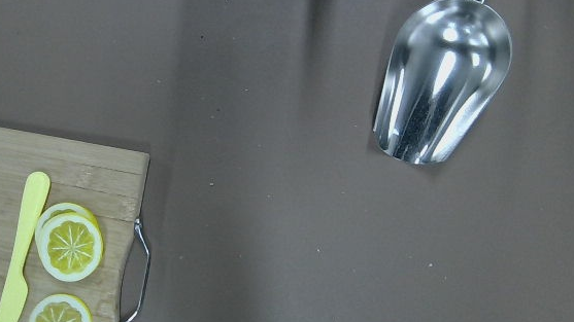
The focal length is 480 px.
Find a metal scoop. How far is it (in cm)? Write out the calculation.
Pixel: (449, 62)
Endpoints: (427, 6), (509, 61)
Apparent span = √((509 − 427)² + (61 − 6)²) = 99 px
Actual span ≈ 8.3 cm
Distance = focal length × actual span ÷ apparent span = 480 × 8.3 ÷ 99 = 40.2 cm
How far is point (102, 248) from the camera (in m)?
0.42
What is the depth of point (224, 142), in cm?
45.6
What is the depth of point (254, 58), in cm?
45.9
